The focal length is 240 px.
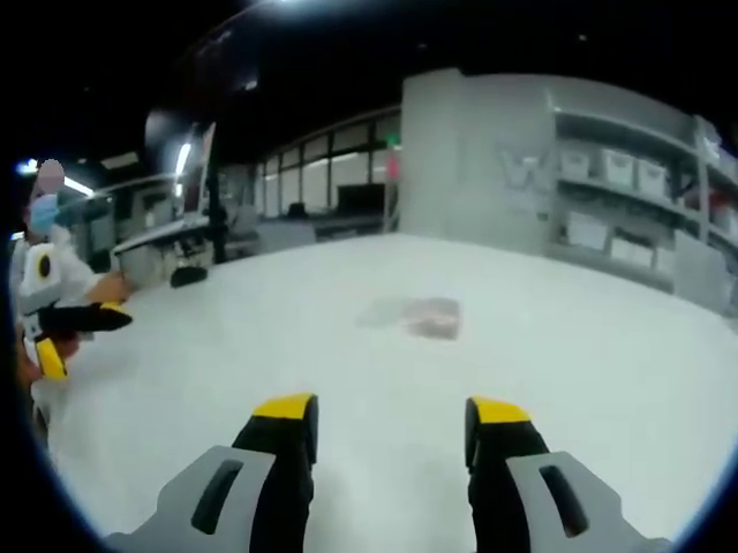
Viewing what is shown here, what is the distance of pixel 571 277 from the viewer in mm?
532

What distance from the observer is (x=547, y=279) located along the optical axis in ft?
1.661

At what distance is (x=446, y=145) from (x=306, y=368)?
3.557m

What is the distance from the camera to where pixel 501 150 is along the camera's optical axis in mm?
2579

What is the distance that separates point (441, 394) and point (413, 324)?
0.122 m

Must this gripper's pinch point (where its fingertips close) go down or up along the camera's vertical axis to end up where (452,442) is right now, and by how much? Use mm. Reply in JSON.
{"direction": "down", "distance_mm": 49}

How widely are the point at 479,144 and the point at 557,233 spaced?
61.21 inches

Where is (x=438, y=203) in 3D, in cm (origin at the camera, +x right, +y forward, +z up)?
(75.0, 324.0, 117.5)

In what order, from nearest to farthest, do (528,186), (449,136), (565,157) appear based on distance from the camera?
(565,157) → (528,186) → (449,136)

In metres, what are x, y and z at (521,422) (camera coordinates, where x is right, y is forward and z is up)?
(0.053, 0.073, -0.053)

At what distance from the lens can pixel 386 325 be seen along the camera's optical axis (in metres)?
0.297

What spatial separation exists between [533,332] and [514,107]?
11.427 ft

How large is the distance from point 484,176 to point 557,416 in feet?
10.873

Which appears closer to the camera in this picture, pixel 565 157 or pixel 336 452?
pixel 336 452

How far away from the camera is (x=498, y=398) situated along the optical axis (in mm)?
173

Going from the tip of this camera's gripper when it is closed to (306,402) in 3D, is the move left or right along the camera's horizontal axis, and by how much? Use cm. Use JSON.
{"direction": "left", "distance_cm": 4.4}

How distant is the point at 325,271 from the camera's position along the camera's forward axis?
0.525 meters

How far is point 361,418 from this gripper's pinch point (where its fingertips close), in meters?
0.058

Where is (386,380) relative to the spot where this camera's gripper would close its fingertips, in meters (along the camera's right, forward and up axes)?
(-0.010, 0.072, -0.026)

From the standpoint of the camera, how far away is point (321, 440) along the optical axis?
0.136m

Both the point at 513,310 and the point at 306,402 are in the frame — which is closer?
the point at 306,402

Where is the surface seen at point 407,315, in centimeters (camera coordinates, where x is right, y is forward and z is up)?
(2.9, 31.8, -3.7)

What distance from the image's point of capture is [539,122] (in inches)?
83.93

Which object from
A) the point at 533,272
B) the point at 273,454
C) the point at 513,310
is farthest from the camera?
the point at 533,272

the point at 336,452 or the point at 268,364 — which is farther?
the point at 268,364

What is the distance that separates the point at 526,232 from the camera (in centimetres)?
261.9

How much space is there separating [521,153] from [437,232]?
1645 millimetres
